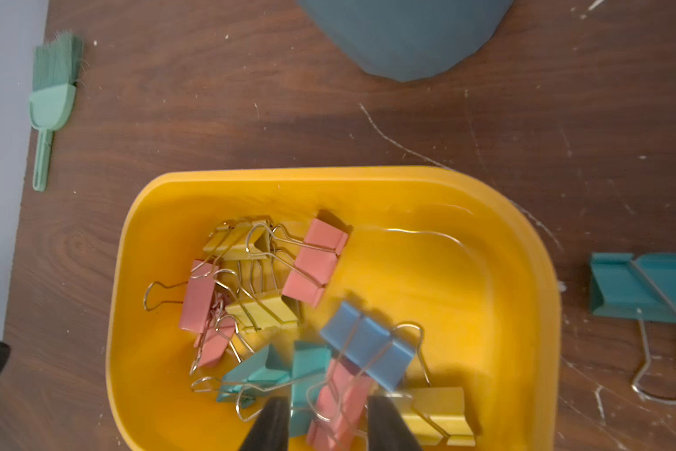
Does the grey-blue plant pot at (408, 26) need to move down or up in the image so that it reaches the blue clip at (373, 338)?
Down
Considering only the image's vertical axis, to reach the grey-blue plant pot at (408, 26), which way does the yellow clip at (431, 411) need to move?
Up
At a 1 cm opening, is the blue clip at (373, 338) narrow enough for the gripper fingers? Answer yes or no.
No
